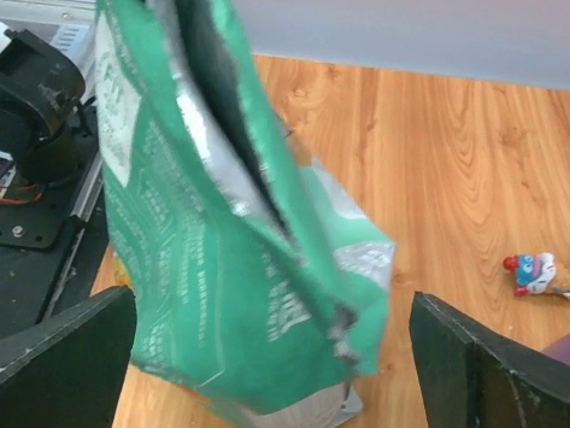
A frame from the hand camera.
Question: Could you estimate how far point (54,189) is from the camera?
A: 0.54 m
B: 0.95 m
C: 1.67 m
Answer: A

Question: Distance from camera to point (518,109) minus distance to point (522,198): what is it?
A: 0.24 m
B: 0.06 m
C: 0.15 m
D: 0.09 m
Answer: D

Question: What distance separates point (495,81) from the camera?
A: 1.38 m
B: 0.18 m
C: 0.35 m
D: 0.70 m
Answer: D

